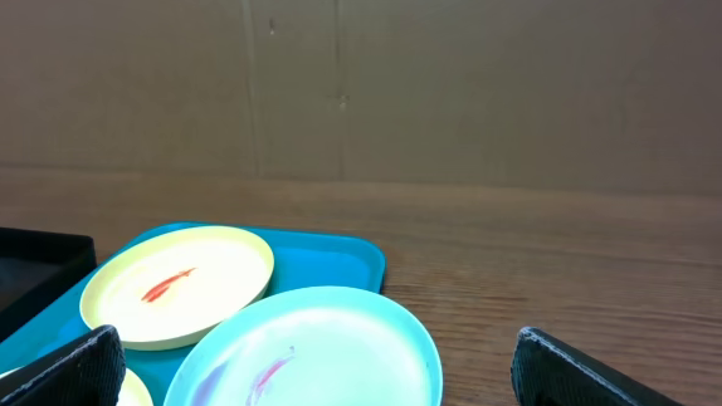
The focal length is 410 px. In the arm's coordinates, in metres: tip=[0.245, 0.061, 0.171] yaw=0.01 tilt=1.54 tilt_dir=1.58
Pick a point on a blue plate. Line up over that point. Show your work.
Blue plate: pixel (321, 358)
Spot straight below the gripper: below the picture
Error right in the picture ≈ -0.009 m
Error up in the picture ≈ 0.154 m
Picture right, in the arm's axes = (cos(yaw), sin(yaw)) = (cos(0.01), sin(0.01)) = (1.000, 0.010)
Picture up, in the arm's axes = (-sin(yaw), cos(yaw)) = (-0.010, 1.000)
Move = error right × picture right + error up × picture up = -0.009 × (1.000, 0.010) + 0.154 × (-0.010, 1.000) = (-0.011, 0.154) m
New position = tip + move = (0.245, 0.061) + (-0.011, 0.154) = (0.234, 0.215) m
Distance to move = √((-0.011)² + 0.154²) = 0.154 m
Lined up to begin with (within 0.02 m)? 0.154 ≥ 0.02, so no
